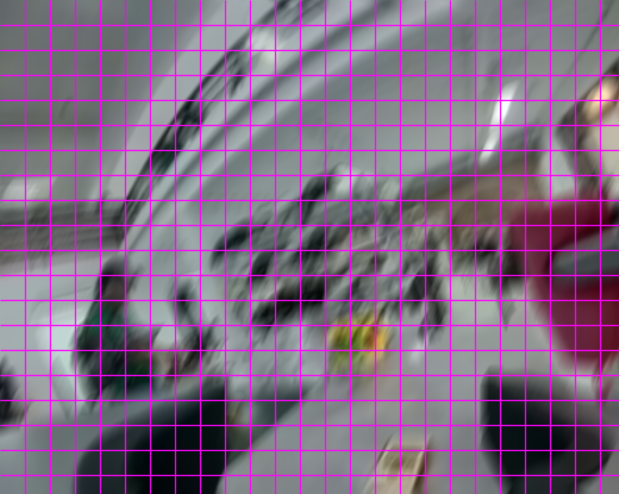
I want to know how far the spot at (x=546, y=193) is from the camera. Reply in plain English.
From where the picture was taken, the spot at (x=546, y=193) is about 3.77 m away.
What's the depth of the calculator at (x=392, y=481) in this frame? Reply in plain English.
The camera is separated from the calculator at (x=392, y=481) by 0.26 m.
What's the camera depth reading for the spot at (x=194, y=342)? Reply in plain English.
Along the camera's viewing axis, the spot at (x=194, y=342) is 2.05 m out.
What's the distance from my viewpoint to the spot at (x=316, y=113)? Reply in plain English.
The scene depth at the spot at (x=316, y=113) is 2.48 m.
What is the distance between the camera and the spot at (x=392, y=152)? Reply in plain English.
Relative to the camera, the spot at (x=392, y=152) sits at a depth of 3.97 m.
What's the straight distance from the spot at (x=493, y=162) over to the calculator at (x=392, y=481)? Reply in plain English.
A string stretched from the spot at (x=493, y=162) to the calculator at (x=392, y=481) would measure 6.12 m.
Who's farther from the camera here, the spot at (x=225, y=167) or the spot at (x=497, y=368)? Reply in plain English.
Measured from the camera, the farther of the spot at (x=225, y=167) and the spot at (x=497, y=368) is the spot at (x=225, y=167).
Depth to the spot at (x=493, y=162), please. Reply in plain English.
The depth of the spot at (x=493, y=162) is 4.39 m.
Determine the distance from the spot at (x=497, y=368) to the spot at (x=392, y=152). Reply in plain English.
From the spot at (x=497, y=368) to the spot at (x=392, y=152) it is 4.17 m.
